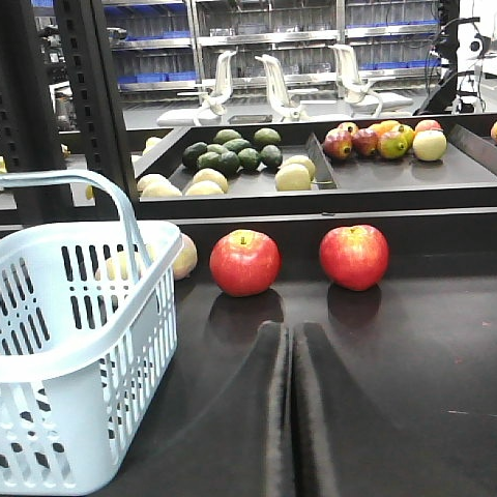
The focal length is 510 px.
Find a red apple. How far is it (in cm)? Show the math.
Location: (352, 251)
Endpoints: (320, 257), (388, 257)
Size in the image = 388 - 320 = 68 px
True size ≈ 9.4 cm
Distance = focal length * true size / size in the image = 510 * 9.4 / 68 = 70.5 cm
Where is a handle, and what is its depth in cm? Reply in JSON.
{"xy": [9, 178], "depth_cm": 42.0}
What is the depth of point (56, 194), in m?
0.879
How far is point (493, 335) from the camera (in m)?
0.600
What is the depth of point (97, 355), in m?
0.362
